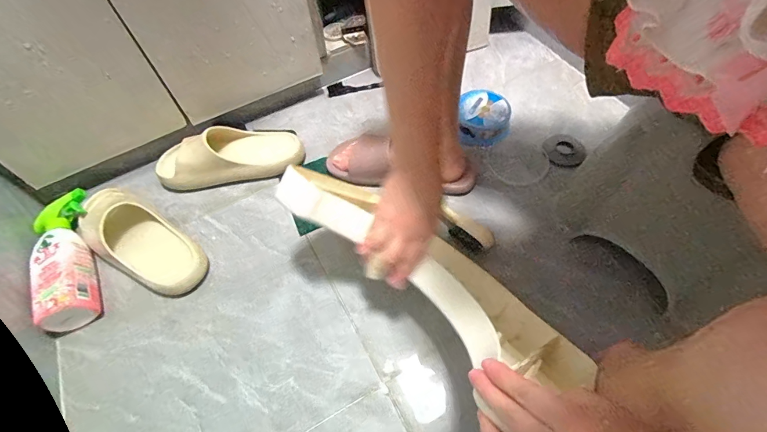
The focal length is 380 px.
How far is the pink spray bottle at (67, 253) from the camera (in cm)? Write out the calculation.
Opposite edges: (54, 200), (74, 330)
Real size across the view ≈ 21.1 cm
Size in pixels = √((74 - 54)² + (330 - 200)²) = 132 px
Depth = focal length × real size / size in pixels = 380 × 21.1 / 132 = 60.7 cm
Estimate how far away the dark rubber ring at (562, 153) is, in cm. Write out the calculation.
Opposite edges: (542, 149), (586, 149)
Real size across the view ≈ 8.2 cm
Size in pixels = 586 - 542 = 44 px
Depth = focal length × real size / size in pixels = 380 × 8.2 / 44 = 70.8 cm
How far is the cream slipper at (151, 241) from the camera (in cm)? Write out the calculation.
Opposite edges: (86, 200), (195, 287)
Real size across the view ≈ 22.7 cm
Size in pixels = √((195 - 86)² + (287 - 200)²) = 139 px
Depth = focal length × real size / size in pixels = 380 × 22.7 / 139 = 62.1 cm
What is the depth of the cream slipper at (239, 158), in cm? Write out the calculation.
Opposite edges: (155, 167), (301, 142)
Real size across the view ≈ 27.9 cm
Size in pixels = √((301 - 155)² + (167 - 142)²) = 148 px
Depth = focal length × real size / size in pixels = 380 × 27.9 / 148 = 71.6 cm
